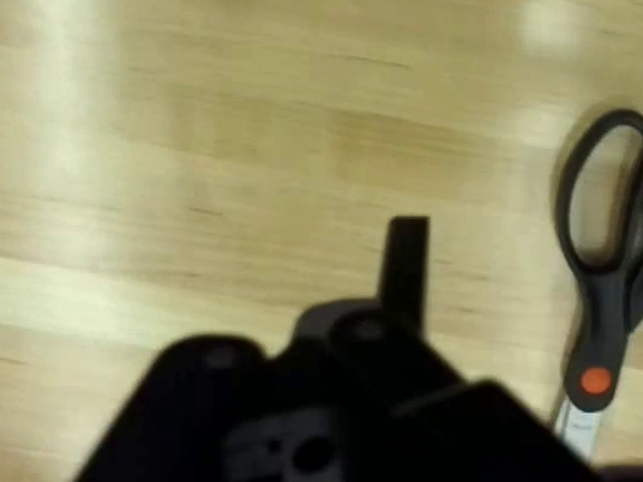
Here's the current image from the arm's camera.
The scissors @ (x=602, y=324) or the point at (x=86, y=439), farther from camera? Format: JSON
Answer: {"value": "point at (x=86, y=439)"}
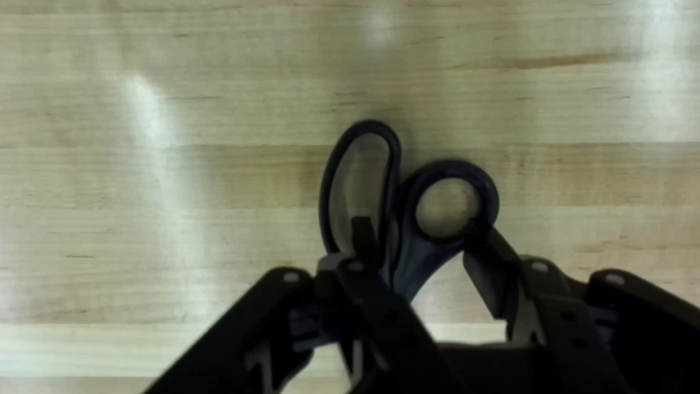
The point at (x=245, y=323) or the point at (x=294, y=113), farther from camera? Format: JSON
Answer: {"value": "point at (x=294, y=113)"}
